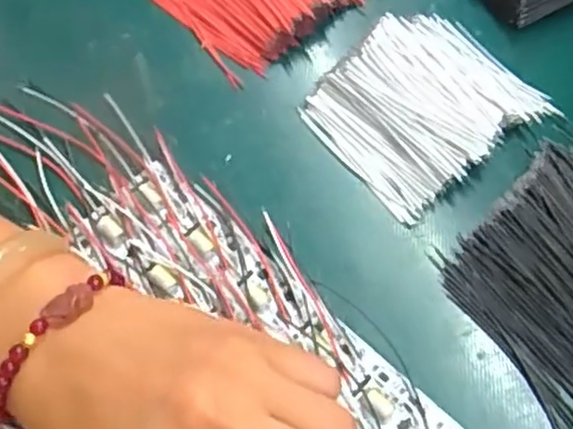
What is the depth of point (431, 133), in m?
0.334
